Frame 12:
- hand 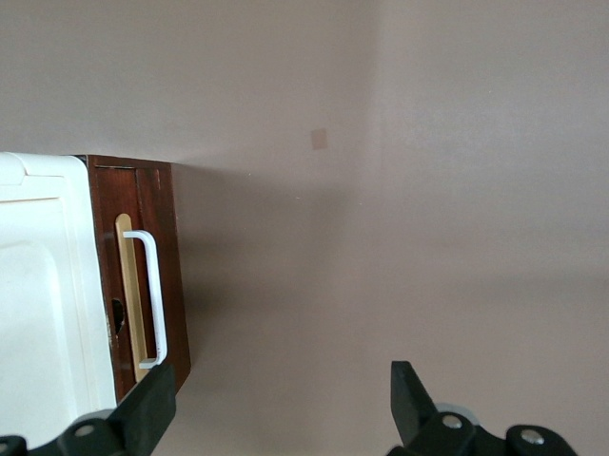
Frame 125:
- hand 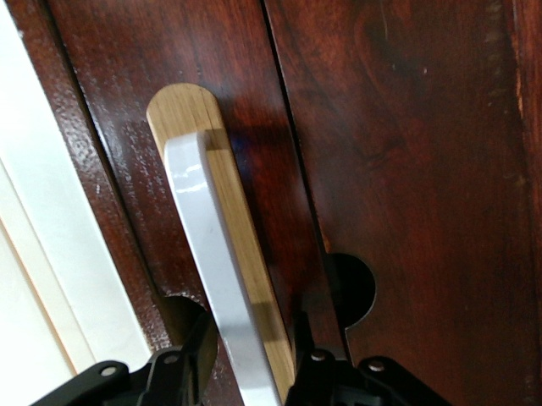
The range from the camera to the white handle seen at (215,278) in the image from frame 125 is twelve centimetres.
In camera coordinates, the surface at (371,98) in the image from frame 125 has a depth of fourteen centimetres.
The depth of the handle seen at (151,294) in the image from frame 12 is forty-four centimetres.
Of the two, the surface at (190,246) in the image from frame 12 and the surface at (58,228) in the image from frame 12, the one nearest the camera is the surface at (58,228) in the image from frame 12.
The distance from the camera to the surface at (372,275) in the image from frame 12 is fifty-nine centimetres.
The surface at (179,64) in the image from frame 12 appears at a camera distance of fifty-five centimetres.
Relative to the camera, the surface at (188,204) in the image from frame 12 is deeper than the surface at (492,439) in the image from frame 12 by forty-eight centimetres.
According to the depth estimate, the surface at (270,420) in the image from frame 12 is sixty-four centimetres from the camera.
